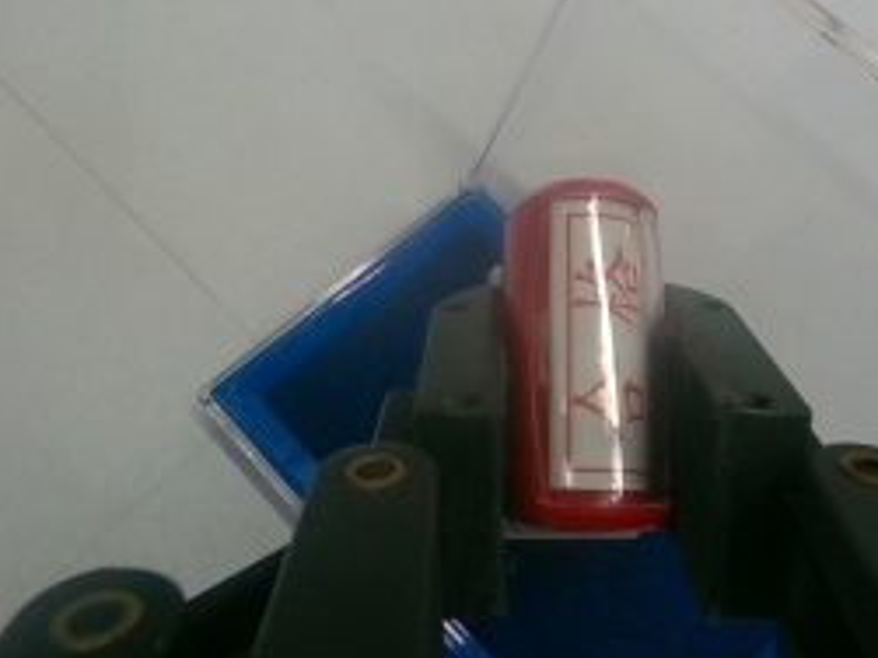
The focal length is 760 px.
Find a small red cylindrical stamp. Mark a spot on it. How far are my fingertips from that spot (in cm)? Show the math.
Where the fingertips would meet: pixel (569, 351), depth ≈ 11.2 cm
Small red cylindrical stamp: pixel (585, 285), depth ≈ 9.6 cm
Ahead = object depth − fingertip depth = 9.6 − 11.2 = -1.6 cm
Right of the fingertips ≈ 0.1 cm
Down from the fingertips ≈ -0.9 cm
Total distance = √(ahead² + right² + down²) = √((-1.6)² + 0.1² + (-0.9)²) = 1.8 cm
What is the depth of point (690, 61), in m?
0.232
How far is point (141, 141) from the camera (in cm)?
20.9
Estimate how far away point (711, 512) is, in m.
0.077
